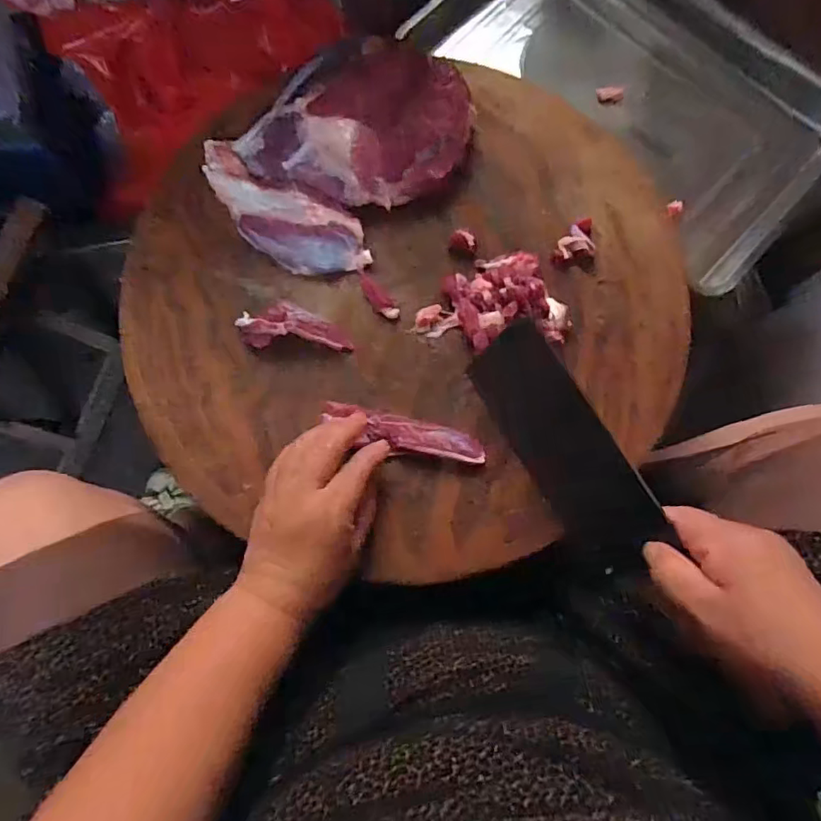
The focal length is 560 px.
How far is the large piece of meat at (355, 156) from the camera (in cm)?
45.6
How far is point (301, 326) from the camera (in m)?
0.44
